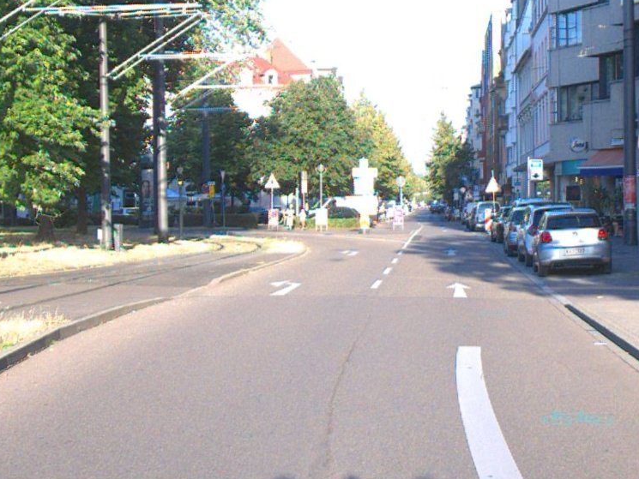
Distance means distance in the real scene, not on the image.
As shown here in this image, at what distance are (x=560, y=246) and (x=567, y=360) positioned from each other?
17.2m

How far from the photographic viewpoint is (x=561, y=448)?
29.5 ft

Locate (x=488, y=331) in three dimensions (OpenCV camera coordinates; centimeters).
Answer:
(213, 111, 1751)

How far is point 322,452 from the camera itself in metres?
8.72

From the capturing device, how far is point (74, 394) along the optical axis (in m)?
11.3

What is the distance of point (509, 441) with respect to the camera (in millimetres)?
9186

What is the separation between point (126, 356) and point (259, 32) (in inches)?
2412

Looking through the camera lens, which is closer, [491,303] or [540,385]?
[540,385]

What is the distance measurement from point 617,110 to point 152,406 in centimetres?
4120

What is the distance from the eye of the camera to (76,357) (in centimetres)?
1432

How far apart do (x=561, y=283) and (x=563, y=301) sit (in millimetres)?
5515

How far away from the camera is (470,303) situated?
22347 millimetres

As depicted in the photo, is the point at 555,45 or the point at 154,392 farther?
the point at 555,45

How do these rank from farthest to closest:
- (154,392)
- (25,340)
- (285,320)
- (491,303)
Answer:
(491,303) → (285,320) → (25,340) → (154,392)

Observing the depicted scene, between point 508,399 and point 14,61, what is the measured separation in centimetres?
2613

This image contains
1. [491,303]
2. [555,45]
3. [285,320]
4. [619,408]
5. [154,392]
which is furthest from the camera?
[555,45]

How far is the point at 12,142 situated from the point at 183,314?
17.7 metres

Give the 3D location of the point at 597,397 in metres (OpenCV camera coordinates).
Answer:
(2.29, 1.23, 11.38)

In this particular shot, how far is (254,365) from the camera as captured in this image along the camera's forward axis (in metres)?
13.7

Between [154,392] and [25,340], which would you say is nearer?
[154,392]

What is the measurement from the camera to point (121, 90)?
46.9m

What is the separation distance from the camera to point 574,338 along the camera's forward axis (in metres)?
16.6

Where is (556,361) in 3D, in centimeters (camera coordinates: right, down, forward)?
(239, 117, 1397)
